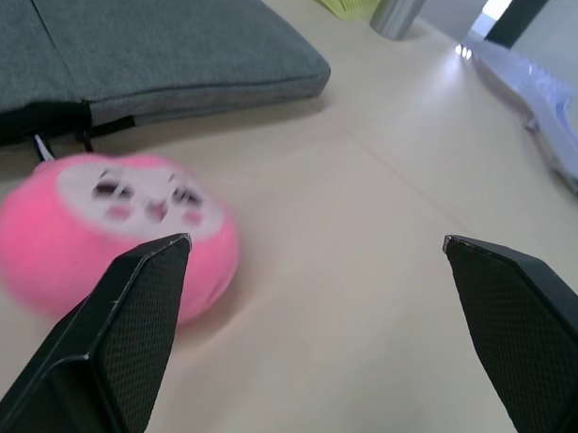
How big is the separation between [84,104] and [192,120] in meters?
0.076

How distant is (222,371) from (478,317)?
0.333 ft

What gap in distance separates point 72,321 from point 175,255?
0.032 metres

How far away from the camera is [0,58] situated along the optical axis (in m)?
0.177

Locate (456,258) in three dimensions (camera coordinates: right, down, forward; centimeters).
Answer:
(4.5, 1.1, 9.9)

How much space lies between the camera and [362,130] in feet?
1.038

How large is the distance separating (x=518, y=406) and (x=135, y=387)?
73 millimetres

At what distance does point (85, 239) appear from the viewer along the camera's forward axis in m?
0.121

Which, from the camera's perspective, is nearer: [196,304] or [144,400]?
[144,400]

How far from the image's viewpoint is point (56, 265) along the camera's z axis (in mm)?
119

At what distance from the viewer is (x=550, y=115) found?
0.430 meters

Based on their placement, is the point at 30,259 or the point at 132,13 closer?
the point at 30,259

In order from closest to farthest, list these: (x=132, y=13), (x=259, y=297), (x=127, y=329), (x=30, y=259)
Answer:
(x=127, y=329) → (x=30, y=259) → (x=259, y=297) → (x=132, y=13)

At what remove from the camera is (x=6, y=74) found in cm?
17.2

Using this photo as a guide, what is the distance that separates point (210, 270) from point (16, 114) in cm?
11.3

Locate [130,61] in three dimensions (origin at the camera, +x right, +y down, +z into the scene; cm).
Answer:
(-9.3, -9.0, 21.1)

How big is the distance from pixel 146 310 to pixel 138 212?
7.3 centimetres

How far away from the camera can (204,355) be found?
14.9cm

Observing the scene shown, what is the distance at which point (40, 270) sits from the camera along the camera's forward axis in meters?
0.118

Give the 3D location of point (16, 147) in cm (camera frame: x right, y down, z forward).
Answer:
(-14.1, -3.6, 18.7)

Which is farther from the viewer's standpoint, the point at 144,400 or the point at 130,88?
the point at 130,88

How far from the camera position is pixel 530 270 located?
0.237 ft

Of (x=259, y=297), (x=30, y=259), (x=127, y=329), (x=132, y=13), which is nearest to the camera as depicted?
(x=127, y=329)
